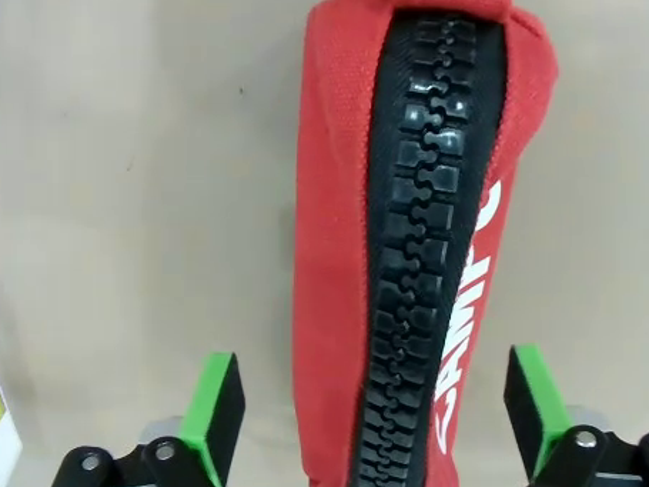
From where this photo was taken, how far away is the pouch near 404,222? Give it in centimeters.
11.0 cm
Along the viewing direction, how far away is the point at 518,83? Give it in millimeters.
109 mm
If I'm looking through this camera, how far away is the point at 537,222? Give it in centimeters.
21.1 cm
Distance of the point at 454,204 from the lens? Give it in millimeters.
107 mm
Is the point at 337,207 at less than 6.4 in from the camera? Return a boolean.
True
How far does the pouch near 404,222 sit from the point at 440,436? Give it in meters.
0.076 m
